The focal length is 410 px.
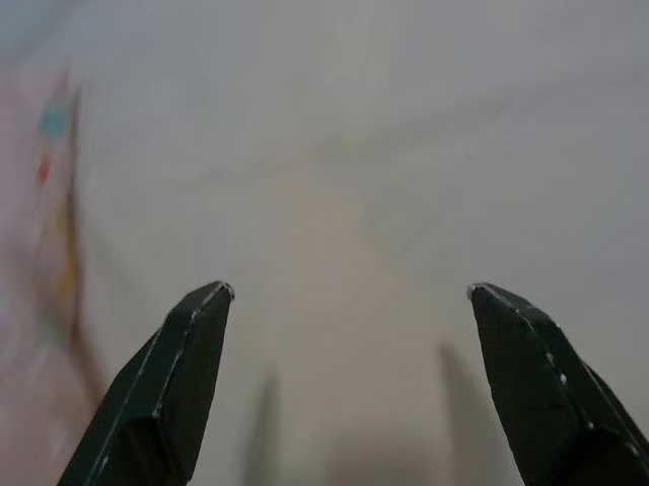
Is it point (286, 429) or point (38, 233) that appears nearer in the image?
point (286, 429)

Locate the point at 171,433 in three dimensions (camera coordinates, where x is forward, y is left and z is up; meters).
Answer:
(0.069, 0.026, -0.033)

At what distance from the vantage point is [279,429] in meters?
0.139

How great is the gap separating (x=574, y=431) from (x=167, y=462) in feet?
0.220

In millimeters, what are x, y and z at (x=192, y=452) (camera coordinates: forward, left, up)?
(80, 26, -41)

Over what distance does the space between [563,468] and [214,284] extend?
8.4cm

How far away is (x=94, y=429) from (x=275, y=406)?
3.34 inches

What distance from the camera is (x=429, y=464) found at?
0.120m

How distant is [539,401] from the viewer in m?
0.075

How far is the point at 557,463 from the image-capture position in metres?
0.070

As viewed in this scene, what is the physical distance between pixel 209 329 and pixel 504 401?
66 millimetres

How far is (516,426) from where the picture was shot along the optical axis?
0.083 m

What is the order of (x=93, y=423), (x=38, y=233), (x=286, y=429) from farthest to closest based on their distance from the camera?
(x=38, y=233) → (x=286, y=429) → (x=93, y=423)

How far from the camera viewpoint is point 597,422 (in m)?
0.063

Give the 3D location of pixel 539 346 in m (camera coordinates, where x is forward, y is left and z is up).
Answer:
(0.076, -0.040, -0.020)

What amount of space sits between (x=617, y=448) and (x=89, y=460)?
7.8cm

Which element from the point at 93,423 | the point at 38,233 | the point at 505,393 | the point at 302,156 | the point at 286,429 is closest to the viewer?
the point at 93,423

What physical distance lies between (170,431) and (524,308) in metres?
0.072

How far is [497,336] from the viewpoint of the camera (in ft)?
0.306

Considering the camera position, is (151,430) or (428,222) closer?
(151,430)

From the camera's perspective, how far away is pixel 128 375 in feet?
0.233

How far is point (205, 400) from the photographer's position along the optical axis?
0.296 ft

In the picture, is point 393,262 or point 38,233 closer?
point 393,262
